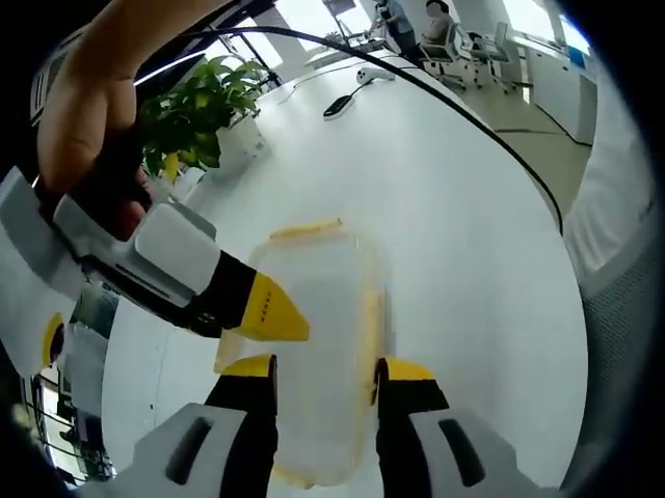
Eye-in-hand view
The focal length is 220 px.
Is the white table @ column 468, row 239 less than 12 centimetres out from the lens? no
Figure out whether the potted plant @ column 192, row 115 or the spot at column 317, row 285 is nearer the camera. It's the spot at column 317, row 285.
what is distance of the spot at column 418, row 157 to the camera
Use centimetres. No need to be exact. Looks like 26 centimetres.
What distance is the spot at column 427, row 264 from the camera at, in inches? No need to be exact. 7 inches, roughly.
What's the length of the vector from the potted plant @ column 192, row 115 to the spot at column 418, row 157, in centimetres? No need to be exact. Close to 43 centimetres.
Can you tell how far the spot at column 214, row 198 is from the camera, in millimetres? The spot at column 214, row 198 sits about 486 millimetres away.
